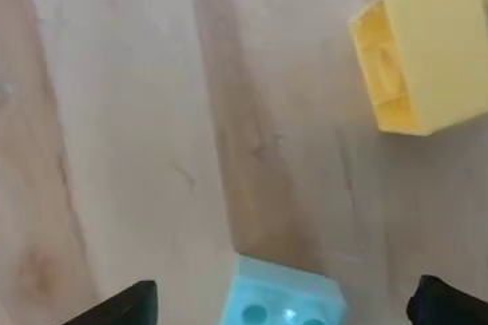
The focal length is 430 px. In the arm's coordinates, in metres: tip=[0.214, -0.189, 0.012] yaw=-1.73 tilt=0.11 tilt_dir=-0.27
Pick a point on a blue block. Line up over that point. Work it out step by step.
Blue block: pixel (285, 308)
Spot straight below the gripper: (280, 286)
Offset right in the image ≈ 0.001 m
Offset up in the image ≈ -0.007 m
Image right, in the arm's axes = (cos(yaw), sin(yaw)) = (cos(-1.73), sin(-1.73)) = (-0.159, -0.987)
Image up, in the arm's axes = (-sin(yaw), cos(yaw)) = (0.987, -0.159)
Move = offset right × image right + offset up × image up = 0.001 × (-0.159, -0.987) + (-0.007) × (0.987, -0.159) = (-0.007, 0.000) m
New position = tip + move = (0.214, -0.189) + (-0.007, 0.000) = (0.207, -0.189) m
Distance to move = √((-0.007)² + 0.000²) = 0.007 m
Already lined up (within 0.02 m)? 0.007 < 0.02, so yes
